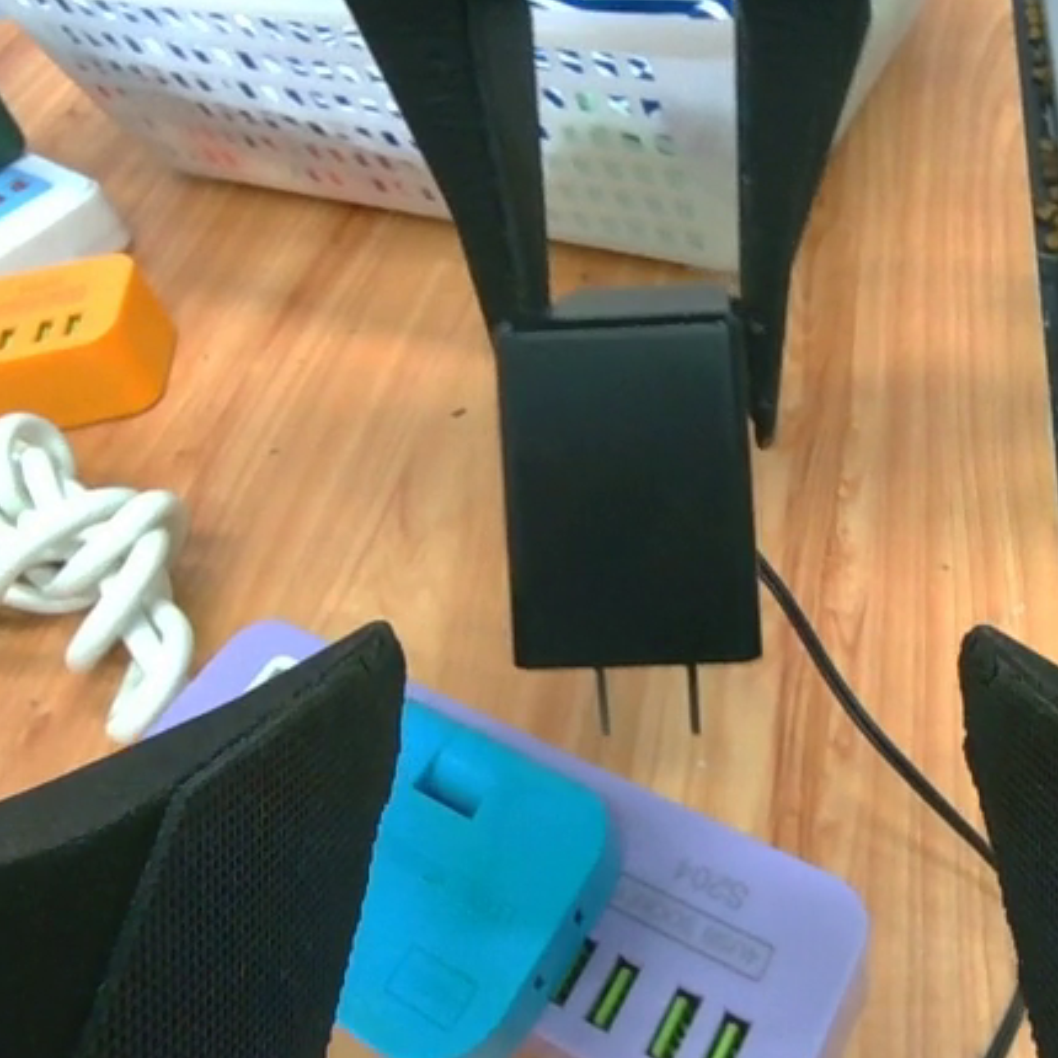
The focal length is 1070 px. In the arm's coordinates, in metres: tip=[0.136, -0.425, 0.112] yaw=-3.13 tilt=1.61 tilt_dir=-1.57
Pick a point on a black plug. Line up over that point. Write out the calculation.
Black plug: at (623, 409)
Where the gripper would land: (678, 640)
Error right in the image ≈ -0.001 m
Error up in the image ≈ 0.006 m
Image right, in the arm's axes = (cos(yaw), sin(yaw)) = (cos(-3.13), sin(-3.13)) = (-1.000, -0.012)
Image up, in the arm's axes = (-sin(yaw), cos(yaw)) = (0.012, -1.000)
Move = error right × image right + error up × image up = -0.001 × (-1.000, -0.012) + 0.006 × (0.012, -1.000) = (0.001, -0.006) m
Goal = tip + move = (0.136, -0.425) + (0.001, -0.006) = (0.137, -0.431) m
Length of the move = √(0.001² + (-0.006)²) = 0.006 m
Lined up to begin with (within 0.02 m)? 0.006 < 0.02, so yes
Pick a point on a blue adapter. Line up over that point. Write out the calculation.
Blue adapter: at (493, 877)
Where the gripper would land: (678, 640)
Error right in the image ≈ -0.040 m
Error up in the image ≈ -0.011 m
Image right, in the arm's axes = (cos(yaw), sin(yaw)) = (cos(-3.13), sin(-3.13)) = (-1.000, -0.012)
Image up, in the arm's axes = (-sin(yaw), cos(yaw)) = (0.012, -1.000)
Move = error right × image right + error up × image up = -0.040 × (-1.000, -0.012) + (-0.011) × (0.012, -1.000) = (0.040, 0.011) m
Goal = tip + move = (0.136, -0.425) + (0.040, 0.011) = (0.176, -0.414) m
Length of the move = √(0.040² + 0.011²) = 0.041 m
Lined up to begin with (within 0.02 m)? 0.041 ≥ 0.02, so no
